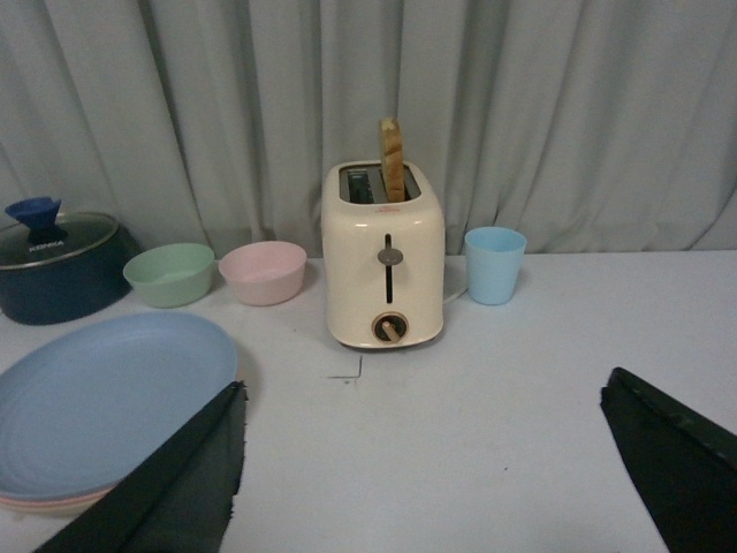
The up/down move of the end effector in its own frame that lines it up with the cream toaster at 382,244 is 4.8 in down.
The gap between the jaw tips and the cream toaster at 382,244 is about 13.8 in.
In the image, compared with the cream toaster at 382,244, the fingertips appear lower.
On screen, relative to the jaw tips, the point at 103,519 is lower.
